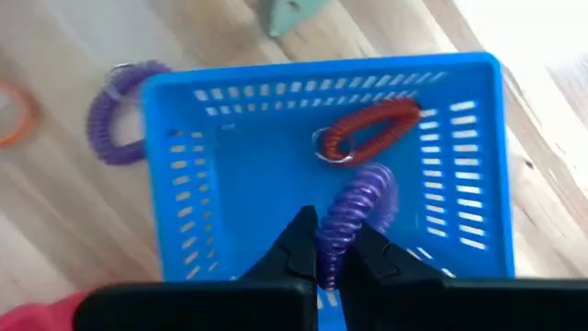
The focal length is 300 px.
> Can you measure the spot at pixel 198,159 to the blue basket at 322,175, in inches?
2.8 inches
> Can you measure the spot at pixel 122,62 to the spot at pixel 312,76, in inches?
4.5 inches
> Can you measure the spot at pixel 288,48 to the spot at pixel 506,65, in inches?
5.6 inches
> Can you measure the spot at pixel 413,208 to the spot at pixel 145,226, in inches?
6.3 inches
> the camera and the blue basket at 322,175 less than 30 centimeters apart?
yes
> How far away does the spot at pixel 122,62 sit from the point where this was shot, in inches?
6.5 inches
